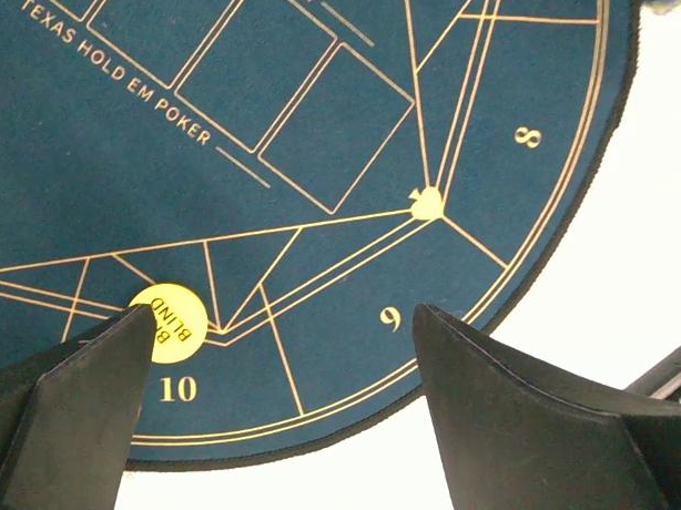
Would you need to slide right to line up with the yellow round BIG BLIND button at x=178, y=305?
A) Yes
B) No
B) No

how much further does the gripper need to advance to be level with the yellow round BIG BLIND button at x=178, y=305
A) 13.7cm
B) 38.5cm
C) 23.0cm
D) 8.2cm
D) 8.2cm

